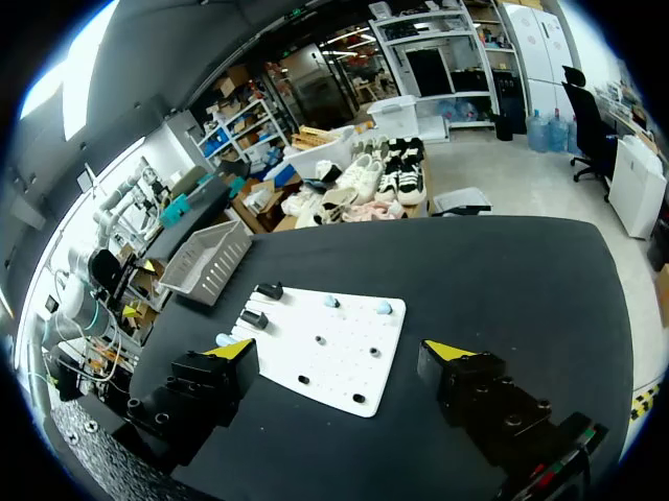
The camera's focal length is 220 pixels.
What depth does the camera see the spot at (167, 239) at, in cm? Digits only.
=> 138.1
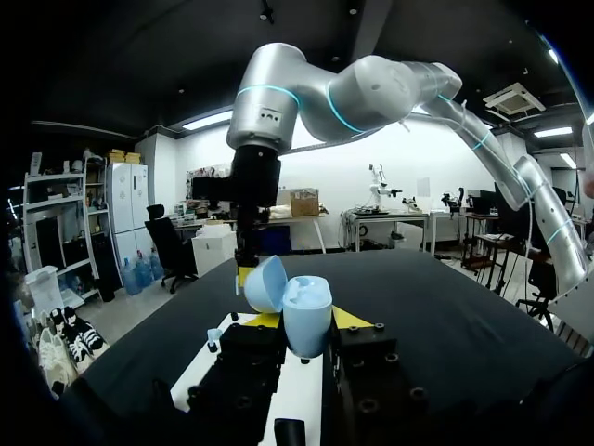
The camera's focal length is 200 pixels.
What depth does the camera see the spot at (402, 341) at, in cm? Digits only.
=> 21.3
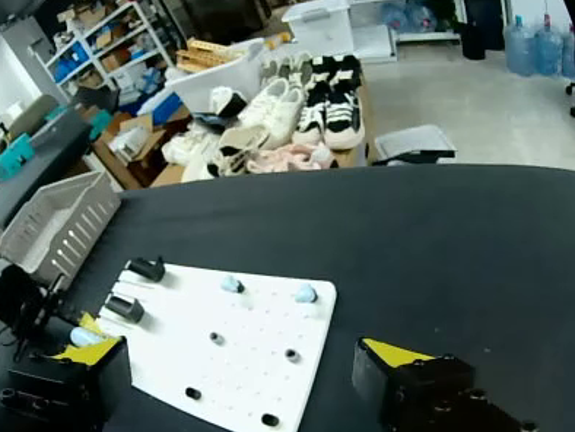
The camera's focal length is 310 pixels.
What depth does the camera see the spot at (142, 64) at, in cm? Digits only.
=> 319.0
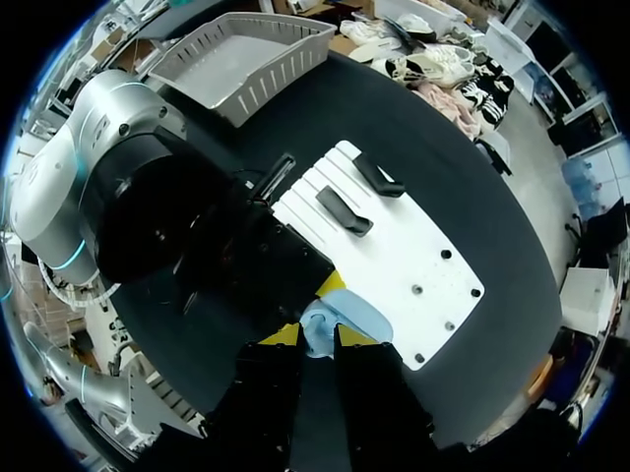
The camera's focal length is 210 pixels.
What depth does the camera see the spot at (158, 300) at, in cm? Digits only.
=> 26.4
